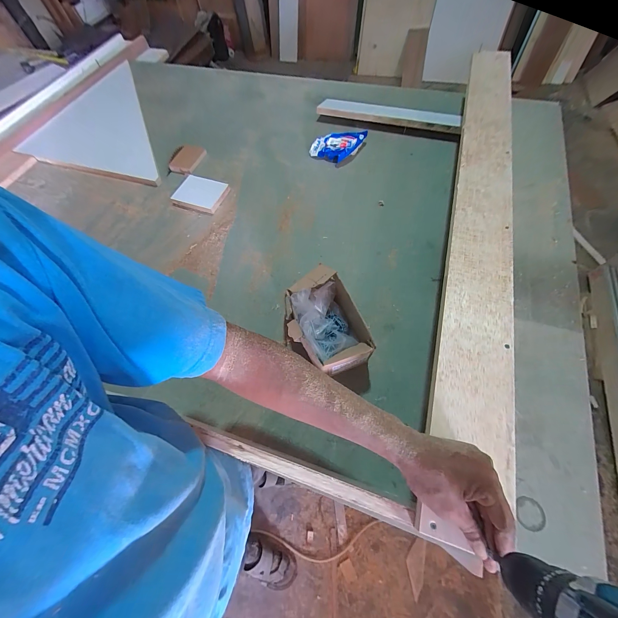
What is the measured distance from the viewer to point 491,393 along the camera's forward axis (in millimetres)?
367

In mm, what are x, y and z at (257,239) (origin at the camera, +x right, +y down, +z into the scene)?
(-135, -182, 702)

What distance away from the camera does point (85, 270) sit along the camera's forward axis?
0.18m

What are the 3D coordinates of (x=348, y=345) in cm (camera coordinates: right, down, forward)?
(7.2, 6.5, 48.1)

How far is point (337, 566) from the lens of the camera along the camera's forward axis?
1009mm

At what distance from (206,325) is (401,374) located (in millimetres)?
378

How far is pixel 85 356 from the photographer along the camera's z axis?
0.19 meters

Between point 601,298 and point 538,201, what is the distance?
136.6 cm

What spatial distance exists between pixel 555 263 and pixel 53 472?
856mm

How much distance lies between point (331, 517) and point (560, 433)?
951 mm

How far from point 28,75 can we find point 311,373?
6.948 ft

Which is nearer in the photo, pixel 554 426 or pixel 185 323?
pixel 185 323

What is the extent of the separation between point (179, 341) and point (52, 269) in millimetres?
108

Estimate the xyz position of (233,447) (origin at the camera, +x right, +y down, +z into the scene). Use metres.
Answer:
(-0.105, 0.193, 0.370)

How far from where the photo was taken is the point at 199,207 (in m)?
0.74

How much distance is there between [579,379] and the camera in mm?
484

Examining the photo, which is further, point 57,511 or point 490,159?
point 490,159

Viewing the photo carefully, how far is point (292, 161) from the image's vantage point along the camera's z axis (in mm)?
862

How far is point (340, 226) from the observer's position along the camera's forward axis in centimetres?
67.5

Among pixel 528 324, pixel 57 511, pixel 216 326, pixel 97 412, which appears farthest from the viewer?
pixel 528 324

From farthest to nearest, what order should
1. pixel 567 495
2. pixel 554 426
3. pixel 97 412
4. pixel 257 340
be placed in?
pixel 554 426 → pixel 567 495 → pixel 257 340 → pixel 97 412

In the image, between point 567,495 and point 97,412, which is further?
point 567,495

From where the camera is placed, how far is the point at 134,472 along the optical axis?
195 millimetres
